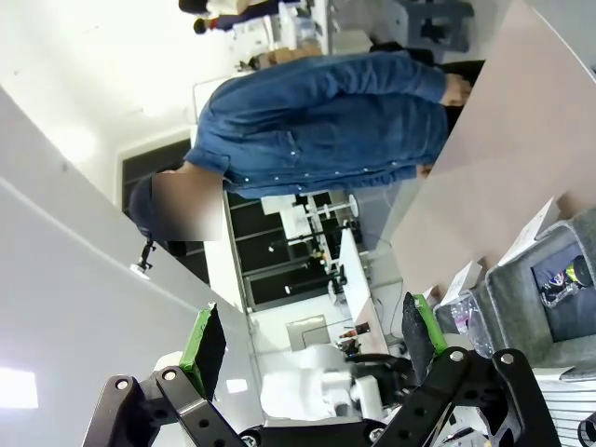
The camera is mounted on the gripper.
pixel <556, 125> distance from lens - 429 millimetres.
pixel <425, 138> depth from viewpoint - 932 millimetres.
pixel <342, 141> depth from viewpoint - 917 millimetres.
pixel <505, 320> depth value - 523 millimetres.
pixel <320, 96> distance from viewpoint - 852 millimetres.
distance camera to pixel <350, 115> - 892 millimetres.
